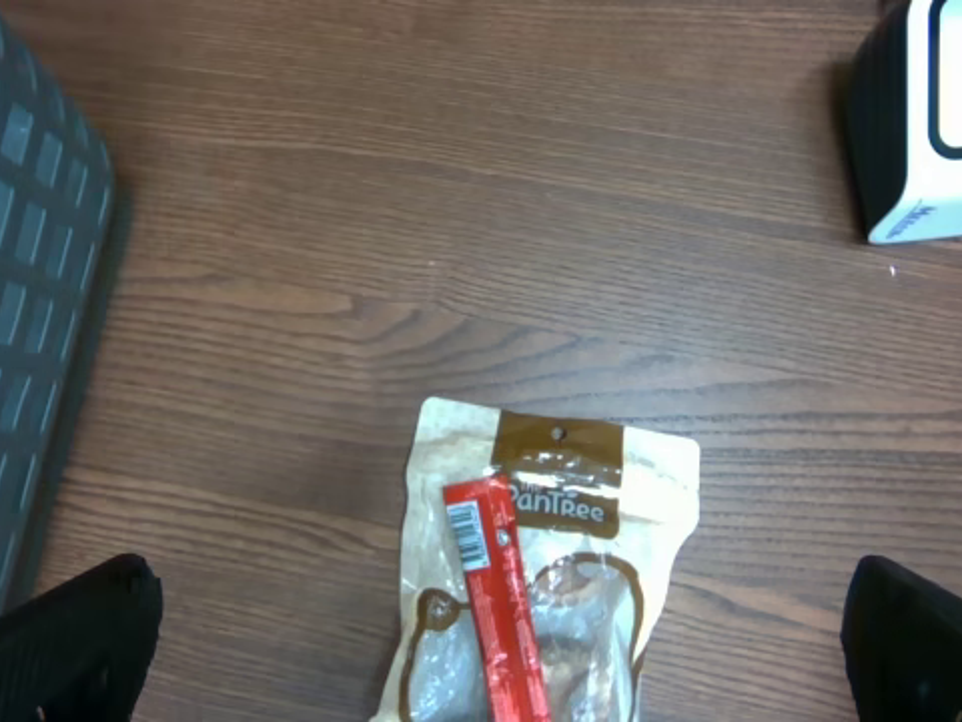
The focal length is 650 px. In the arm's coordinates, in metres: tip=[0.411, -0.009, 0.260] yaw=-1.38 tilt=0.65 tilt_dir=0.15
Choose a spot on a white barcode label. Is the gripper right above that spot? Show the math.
White barcode label: at (461, 512)
Where the gripper would land: (476, 523)
Error right in the image ≈ -0.007 m
Error up in the image ≈ 0.005 m
Image right, in the arm's axes = (cos(yaw), sin(yaw)) = (cos(-1.38), sin(-1.38)) = (0.190, -0.982)
Image up, in the arm's axes = (-sin(yaw), cos(yaw)) = (0.982, 0.190)
Move = error right × image right + error up × image up = -0.007 × (0.190, -0.982) + 0.005 × (0.982, 0.190) = (0.004, 0.008) m
Goal = tip + move = (0.411, -0.009) + (0.004, 0.008) = (0.415, -0.001) m
Length of the move = √(0.004² + 0.008²) = 0.009 m
Lined up (within 0.02 m)? 0.009 < 0.02, so yes
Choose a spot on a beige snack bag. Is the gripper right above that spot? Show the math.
Beige snack bag: at (604, 478)
Where the gripper would land: (476, 523)
Error right in the image ≈ 0.068 m
Error up in the image ≈ 0.023 m
Image right, in the arm's axes = (cos(yaw), sin(yaw)) = (cos(-1.38), sin(-1.38)) = (0.190, -0.982)
Image up, in the arm's axes = (-sin(yaw), cos(yaw)) = (0.982, 0.190)
Move = error right × image right + error up × image up = 0.068 × (0.190, -0.982) + 0.023 × (0.982, 0.190) = (0.036, -0.062) m
Goal = tip + move = (0.411, -0.009) + (0.036, -0.062) = (0.447, -0.071) m
Length of the move = √(0.036² + (-0.062)²) = 0.072 m
Lined up (within 0.02 m)? 0.072 ≥ 0.02, so no
